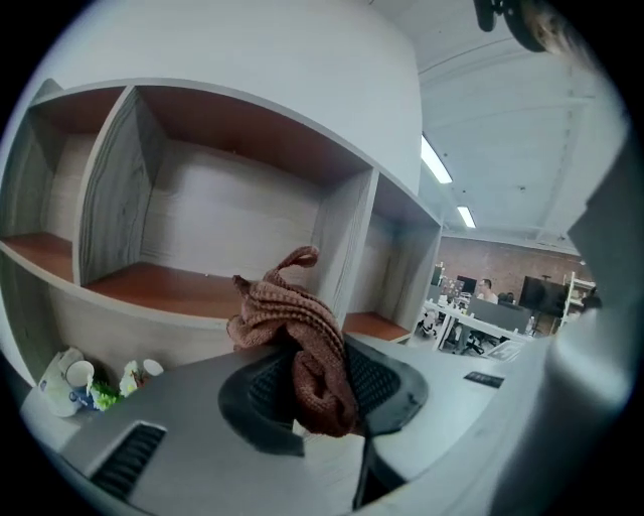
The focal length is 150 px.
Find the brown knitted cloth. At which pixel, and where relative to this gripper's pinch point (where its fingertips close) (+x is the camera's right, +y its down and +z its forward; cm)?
[301, 333], offset (-2.0, -0.8, -2.7)

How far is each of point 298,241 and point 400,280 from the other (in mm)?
297

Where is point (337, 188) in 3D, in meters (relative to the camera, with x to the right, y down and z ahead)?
(0.026, -0.116, 0.246)

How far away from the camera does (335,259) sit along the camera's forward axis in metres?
0.217

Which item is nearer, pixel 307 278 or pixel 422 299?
pixel 307 278

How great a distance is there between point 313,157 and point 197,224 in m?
0.205

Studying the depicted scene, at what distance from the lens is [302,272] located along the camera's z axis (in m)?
0.293

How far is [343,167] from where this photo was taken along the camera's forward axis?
0.660 ft

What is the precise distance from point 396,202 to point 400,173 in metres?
0.233

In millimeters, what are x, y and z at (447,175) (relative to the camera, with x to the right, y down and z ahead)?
(1643, -1066, 1526)

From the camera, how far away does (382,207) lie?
1.034 feet

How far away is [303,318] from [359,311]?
358mm

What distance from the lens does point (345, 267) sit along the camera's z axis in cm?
19.6

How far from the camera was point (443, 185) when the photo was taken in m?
2.329

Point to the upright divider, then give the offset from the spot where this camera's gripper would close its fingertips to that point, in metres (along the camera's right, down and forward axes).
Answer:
(340, 242), offset (0.018, -0.074, 0.104)

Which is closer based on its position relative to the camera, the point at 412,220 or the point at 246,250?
the point at 246,250

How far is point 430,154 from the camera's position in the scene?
1326 mm

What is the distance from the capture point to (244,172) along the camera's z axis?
0.219 meters

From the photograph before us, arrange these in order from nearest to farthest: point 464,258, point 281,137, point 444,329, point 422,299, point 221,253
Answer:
1. point 281,137
2. point 221,253
3. point 422,299
4. point 444,329
5. point 464,258
